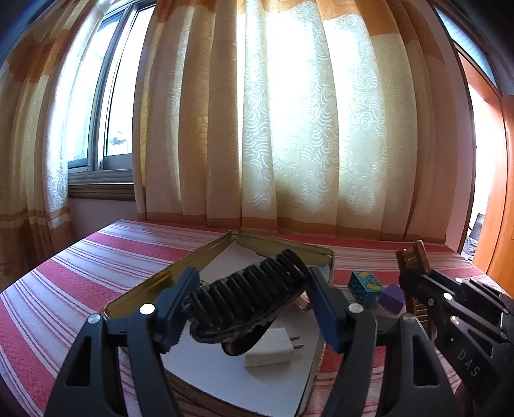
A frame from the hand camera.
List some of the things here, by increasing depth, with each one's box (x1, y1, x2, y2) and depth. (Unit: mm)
1. white power adapter: [244, 328, 304, 367]; 153 mm
2. purple block: [378, 285, 404, 314]; 189 mm
3. shallow gold box: [104, 230, 334, 417]; 195 mm
4. teal box: [348, 271, 384, 307]; 240 mm
5. beige curtain: [133, 0, 435, 240]; 412 mm

